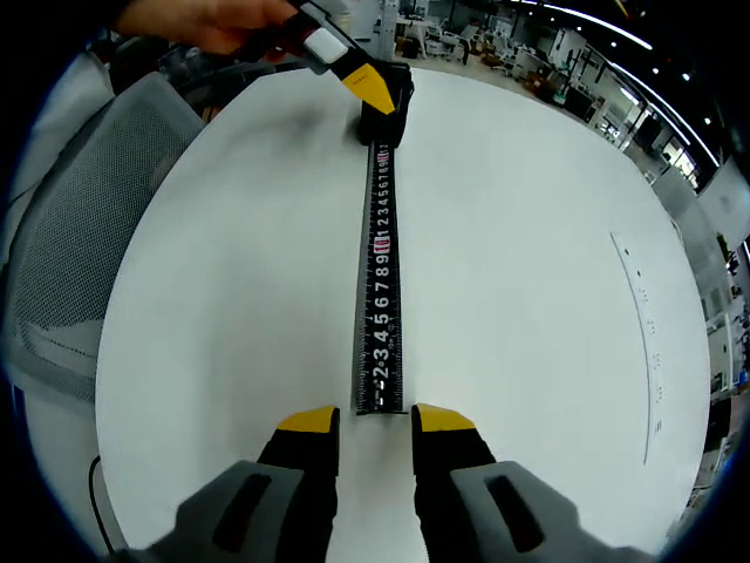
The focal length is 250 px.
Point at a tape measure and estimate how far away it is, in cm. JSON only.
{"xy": [379, 393], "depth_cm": 11.7}
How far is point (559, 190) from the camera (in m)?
0.23
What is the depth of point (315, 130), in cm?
23.3
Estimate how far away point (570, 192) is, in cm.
23.2
